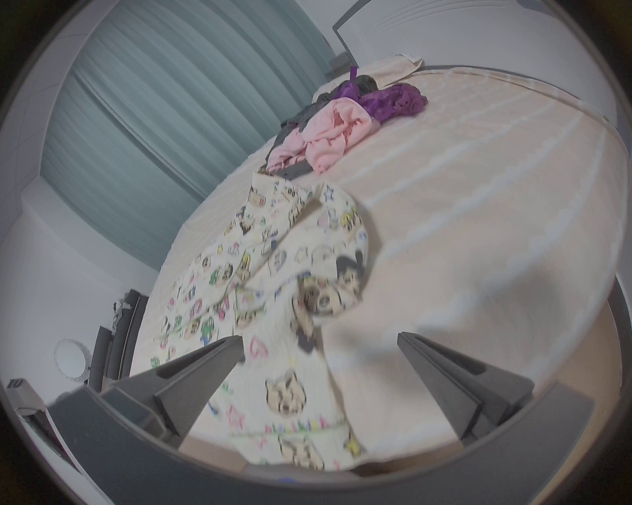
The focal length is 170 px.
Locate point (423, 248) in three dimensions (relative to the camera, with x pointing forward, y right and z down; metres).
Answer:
(0.140, 0.099, -0.004)

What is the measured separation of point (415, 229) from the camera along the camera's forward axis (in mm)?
154

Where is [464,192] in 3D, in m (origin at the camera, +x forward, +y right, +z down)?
(0.139, 0.159, -0.065)

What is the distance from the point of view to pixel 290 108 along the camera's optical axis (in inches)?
45.40

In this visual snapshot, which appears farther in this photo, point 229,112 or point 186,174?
point 186,174

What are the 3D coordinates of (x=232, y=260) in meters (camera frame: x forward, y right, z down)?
(0.317, -0.163, 0.015)

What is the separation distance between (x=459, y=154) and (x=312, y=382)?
0.311m

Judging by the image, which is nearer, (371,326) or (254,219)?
(371,326)

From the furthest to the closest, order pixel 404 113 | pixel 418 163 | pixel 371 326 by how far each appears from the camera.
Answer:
pixel 404 113
pixel 418 163
pixel 371 326

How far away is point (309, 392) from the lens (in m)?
0.117

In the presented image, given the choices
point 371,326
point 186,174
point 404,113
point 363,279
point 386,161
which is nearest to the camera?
point 371,326

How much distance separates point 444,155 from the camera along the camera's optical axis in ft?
0.581

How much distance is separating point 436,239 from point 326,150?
10.46 inches

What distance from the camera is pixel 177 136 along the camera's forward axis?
1041 millimetres

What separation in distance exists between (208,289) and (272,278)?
0.196 m

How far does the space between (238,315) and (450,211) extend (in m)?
0.285

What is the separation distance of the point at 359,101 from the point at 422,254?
0.377m

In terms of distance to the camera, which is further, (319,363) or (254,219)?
(254,219)

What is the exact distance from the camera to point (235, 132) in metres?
1.185

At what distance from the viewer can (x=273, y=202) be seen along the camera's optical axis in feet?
1.098

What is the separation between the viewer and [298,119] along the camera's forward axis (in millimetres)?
372

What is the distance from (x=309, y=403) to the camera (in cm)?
11.1

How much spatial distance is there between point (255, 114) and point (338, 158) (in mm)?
1367
